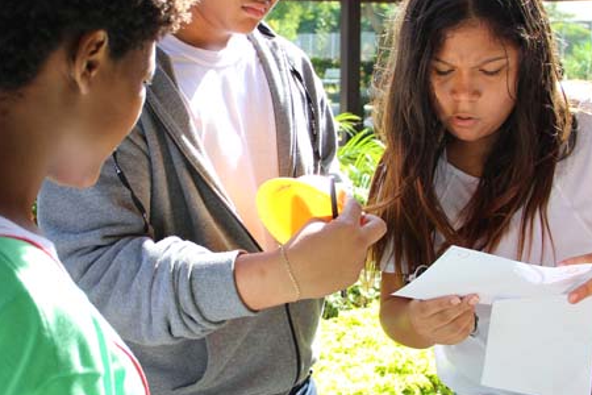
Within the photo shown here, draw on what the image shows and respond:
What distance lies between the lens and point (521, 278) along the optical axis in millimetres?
1396

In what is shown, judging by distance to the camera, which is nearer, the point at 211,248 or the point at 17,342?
the point at 17,342

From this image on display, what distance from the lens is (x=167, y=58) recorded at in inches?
61.5

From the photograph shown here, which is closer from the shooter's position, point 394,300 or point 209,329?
point 209,329

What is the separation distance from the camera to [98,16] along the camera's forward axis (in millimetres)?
838

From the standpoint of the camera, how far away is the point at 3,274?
2.45ft

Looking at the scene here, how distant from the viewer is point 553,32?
178cm

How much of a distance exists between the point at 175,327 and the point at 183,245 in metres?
0.13

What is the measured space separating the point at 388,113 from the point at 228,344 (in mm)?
588

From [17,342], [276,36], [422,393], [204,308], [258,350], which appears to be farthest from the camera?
[422,393]

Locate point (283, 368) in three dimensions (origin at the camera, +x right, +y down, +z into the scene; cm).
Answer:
(-2, 32, 163)

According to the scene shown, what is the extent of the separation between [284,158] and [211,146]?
17cm

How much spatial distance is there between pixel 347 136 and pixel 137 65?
9.29 metres

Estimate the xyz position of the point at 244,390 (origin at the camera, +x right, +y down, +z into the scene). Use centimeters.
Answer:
(-10, 35, 157)

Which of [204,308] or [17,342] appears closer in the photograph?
[17,342]

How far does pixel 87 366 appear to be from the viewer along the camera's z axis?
763 mm

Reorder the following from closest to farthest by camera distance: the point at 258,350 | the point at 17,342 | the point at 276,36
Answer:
the point at 17,342 → the point at 258,350 → the point at 276,36

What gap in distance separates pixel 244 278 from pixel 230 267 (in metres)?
0.03

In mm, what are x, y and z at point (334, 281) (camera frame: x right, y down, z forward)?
(63, 136, 1395)

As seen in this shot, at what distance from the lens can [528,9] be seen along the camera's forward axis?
1.67 meters

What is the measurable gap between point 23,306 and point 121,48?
0.30 metres

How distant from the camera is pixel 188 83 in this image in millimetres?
1611

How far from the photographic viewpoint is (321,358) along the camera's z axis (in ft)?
11.3
